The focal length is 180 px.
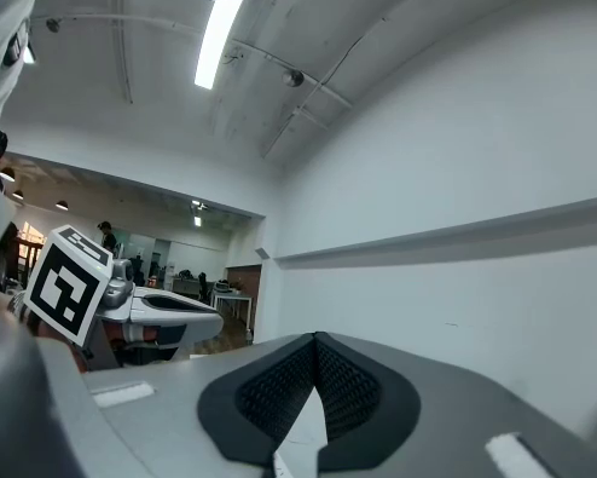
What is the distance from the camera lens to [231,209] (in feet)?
10.08

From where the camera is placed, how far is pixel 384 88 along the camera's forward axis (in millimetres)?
1391

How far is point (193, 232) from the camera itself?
584.4 centimetres

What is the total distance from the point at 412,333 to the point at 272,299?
2.33 m

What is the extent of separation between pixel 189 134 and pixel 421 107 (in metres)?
3.31

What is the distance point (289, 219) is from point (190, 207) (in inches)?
189.93

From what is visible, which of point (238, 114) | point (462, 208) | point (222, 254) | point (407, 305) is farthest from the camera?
point (222, 254)

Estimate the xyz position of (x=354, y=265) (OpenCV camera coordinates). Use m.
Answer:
(0.489, 0.233, 1.527)

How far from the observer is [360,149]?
5.113 feet

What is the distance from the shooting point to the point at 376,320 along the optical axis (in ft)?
3.83

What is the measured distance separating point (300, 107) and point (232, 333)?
4344 mm

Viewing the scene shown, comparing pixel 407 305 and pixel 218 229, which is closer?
pixel 407 305

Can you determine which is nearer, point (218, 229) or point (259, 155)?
point (259, 155)

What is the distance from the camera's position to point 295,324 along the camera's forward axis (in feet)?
7.08

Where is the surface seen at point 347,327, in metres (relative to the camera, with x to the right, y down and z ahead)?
(0.401, 0.745, 1.396)

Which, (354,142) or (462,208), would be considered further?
(354,142)

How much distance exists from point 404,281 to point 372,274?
28.3 centimetres

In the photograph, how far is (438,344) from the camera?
0.75 meters

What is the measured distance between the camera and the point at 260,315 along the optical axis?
2.93 m

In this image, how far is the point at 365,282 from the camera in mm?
1365

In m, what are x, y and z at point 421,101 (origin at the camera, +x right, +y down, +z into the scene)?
(0.888, -1.056, 0.999)

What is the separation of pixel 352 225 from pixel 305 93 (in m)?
1.75

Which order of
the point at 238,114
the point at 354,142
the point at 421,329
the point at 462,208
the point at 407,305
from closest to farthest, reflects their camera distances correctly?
the point at 462,208, the point at 421,329, the point at 407,305, the point at 354,142, the point at 238,114
